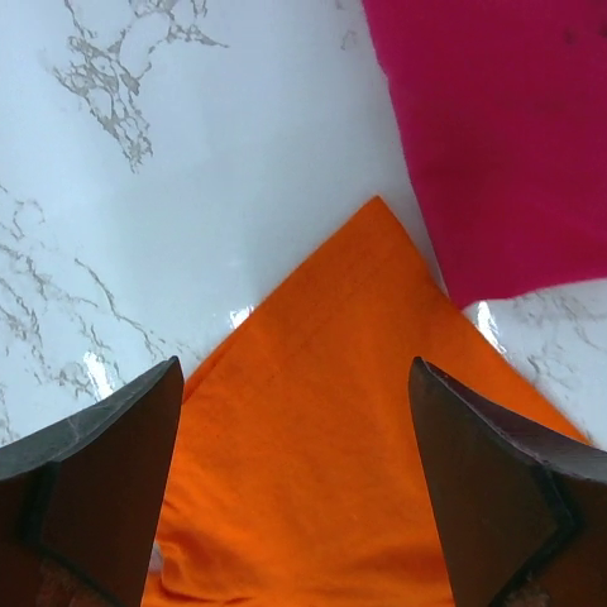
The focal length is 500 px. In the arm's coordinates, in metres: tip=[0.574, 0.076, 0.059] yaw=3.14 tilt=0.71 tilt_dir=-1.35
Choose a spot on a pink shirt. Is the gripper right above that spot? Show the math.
Pink shirt: at (543, 127)
Where the gripper would land: (314, 341)
Error right in the picture ≈ 0.069 m
Error up in the picture ≈ 0.070 m
Picture right, in the arm's axes = (cos(yaw), sin(yaw)) = (cos(3.14), sin(3.14)) = (-1.000, 0.002)
Picture up, in the arm's axes = (-sin(yaw), cos(yaw)) = (-0.002, -1.000)
Move = error right * picture right + error up * picture up = 0.069 * (-1.000, 0.002) + 0.070 * (-0.002, -1.000) = (-0.069, -0.070) m
New position = tip + move = (0.574, 0.076) + (-0.069, -0.070) = (0.505, 0.006) m
Length of the move = sqrt((-0.069)^2 + (-0.070)^2) = 0.098 m
Lined up (within 0.02 m)? 0.098 >= 0.02, so no
